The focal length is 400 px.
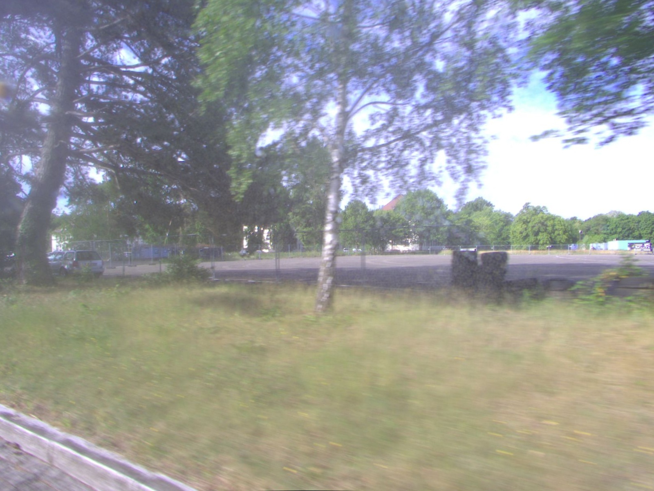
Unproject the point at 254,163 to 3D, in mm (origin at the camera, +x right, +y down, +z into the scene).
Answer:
(-1183, -1293, 6537)

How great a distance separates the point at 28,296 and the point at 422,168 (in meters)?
9.57

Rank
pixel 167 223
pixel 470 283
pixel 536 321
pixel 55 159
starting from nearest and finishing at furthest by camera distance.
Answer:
1. pixel 536 321
2. pixel 470 283
3. pixel 55 159
4. pixel 167 223

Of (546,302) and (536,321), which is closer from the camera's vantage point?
(536,321)

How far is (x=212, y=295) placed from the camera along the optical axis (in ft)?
30.9

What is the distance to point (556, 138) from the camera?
519cm

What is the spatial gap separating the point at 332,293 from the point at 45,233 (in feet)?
34.6

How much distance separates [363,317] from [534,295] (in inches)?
189

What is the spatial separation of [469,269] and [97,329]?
8.05 meters

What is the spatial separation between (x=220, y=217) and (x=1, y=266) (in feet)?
41.4

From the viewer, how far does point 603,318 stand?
22.7 ft

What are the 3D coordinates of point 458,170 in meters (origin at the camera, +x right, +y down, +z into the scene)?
(2.58, -1.42, 8.06)

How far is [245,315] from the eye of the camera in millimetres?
7676

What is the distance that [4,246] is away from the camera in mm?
17361

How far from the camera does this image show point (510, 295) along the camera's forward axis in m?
8.12

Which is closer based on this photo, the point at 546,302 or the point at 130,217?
the point at 546,302

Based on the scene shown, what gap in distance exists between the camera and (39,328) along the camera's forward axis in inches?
224

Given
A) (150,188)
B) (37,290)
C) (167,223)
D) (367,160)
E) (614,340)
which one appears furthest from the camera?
(167,223)

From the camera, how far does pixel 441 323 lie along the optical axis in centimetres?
635

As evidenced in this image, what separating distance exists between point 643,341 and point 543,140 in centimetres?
260

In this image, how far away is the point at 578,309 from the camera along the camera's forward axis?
7477 mm

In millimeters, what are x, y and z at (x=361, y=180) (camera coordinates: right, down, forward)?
(723, -1340, 8716)

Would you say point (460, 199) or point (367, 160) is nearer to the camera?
point (460, 199)
